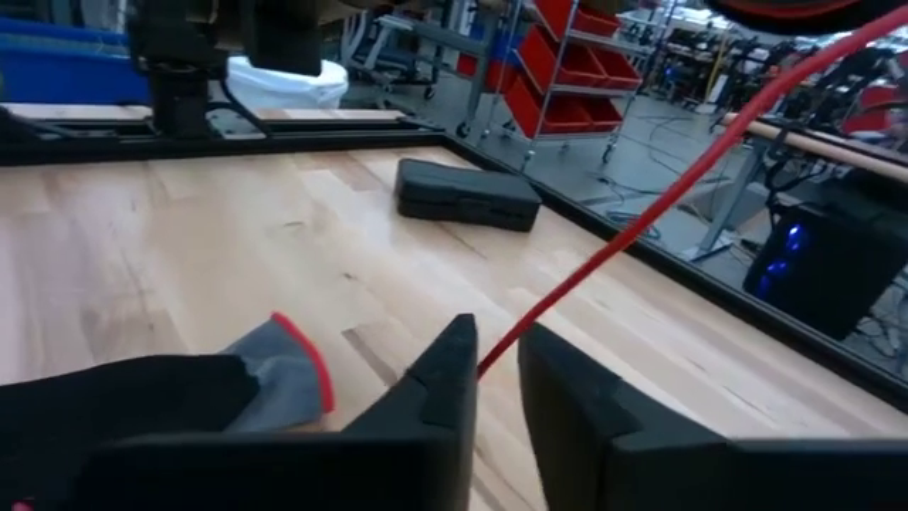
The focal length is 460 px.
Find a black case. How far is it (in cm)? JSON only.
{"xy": [443, 192], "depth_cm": 48.9}
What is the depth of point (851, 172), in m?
2.178
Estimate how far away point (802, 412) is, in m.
0.352
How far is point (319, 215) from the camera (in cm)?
45.7
